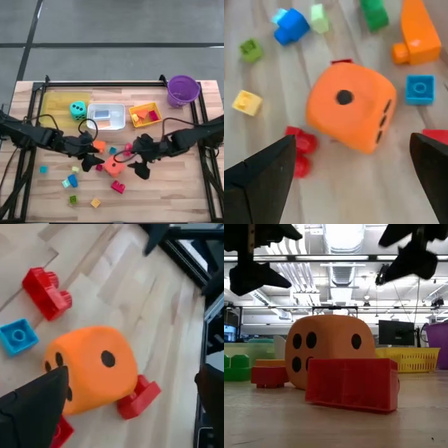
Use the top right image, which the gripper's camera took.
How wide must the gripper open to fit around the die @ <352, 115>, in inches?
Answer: Looks like 3.6in.
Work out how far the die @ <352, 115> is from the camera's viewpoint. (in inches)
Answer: The die @ <352, 115> sits about 7.8in away.
